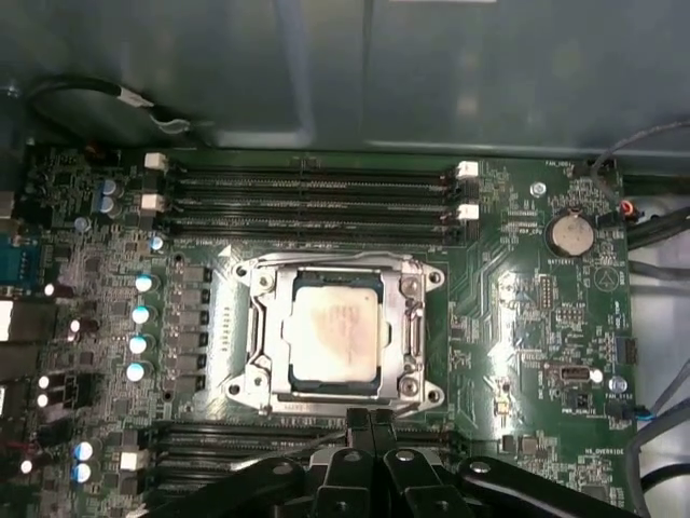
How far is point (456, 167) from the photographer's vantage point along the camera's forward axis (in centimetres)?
20.0

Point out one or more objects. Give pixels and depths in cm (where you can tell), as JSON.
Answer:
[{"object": "green circuit board", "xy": [519, 301], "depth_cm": 20.7}, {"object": "thin metal lever", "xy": [311, 444]}, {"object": "cpu cover", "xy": [408, 313], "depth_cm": 20.0}]

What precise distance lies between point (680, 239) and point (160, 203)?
0.883 ft

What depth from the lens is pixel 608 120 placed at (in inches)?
7.05

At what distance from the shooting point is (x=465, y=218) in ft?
0.638

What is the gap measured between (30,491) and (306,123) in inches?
8.34

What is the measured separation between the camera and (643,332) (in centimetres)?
21.8

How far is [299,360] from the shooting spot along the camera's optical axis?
19.6 centimetres

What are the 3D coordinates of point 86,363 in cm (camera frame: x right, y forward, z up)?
(-12.2, 20.2, -4.7)

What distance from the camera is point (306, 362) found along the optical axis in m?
0.196

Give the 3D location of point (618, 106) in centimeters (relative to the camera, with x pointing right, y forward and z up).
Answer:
(10.9, 16.8, 6.2)

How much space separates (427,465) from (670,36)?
0.141 m

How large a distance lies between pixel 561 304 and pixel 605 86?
0.100 meters

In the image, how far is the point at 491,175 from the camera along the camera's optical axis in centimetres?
21.5

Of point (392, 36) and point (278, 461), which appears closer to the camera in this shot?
point (278, 461)

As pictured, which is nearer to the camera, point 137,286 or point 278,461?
point 278,461

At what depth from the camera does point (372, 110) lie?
17.9 centimetres
